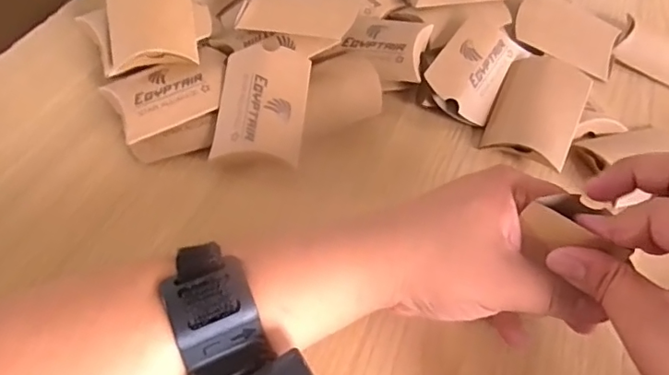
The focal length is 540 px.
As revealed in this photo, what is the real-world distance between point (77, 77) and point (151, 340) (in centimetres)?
24.2

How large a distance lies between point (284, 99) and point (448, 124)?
0.123 m

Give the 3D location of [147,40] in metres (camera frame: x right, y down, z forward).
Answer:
(-0.130, -0.103, 0.371)

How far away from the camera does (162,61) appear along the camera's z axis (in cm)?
37.0

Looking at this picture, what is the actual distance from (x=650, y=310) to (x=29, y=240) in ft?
1.060

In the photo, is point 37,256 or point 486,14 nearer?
point 37,256

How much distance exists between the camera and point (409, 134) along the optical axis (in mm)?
381

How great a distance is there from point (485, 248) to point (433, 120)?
162 millimetres

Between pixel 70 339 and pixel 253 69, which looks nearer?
pixel 70 339

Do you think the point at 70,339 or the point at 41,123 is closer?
the point at 70,339

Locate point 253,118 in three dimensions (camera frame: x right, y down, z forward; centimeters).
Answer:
(-5.2, -4.6, 34.8)

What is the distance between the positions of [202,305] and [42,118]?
222mm

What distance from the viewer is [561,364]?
0.299 meters

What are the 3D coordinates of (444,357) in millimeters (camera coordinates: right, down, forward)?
(60, 92, 298)

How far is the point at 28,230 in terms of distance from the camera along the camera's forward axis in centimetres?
32.7

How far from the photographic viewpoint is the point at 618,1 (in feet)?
1.570

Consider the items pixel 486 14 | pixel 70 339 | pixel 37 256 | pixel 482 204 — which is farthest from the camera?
pixel 486 14

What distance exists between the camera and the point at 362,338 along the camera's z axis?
0.304 m

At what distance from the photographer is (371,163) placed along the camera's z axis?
36.2 centimetres

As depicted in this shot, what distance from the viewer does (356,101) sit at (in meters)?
0.364

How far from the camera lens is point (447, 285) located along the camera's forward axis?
249 mm

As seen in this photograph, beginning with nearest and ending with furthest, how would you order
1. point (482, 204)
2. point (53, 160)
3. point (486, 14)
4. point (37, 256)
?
point (482, 204)
point (37, 256)
point (53, 160)
point (486, 14)

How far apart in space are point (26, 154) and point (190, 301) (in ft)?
0.648
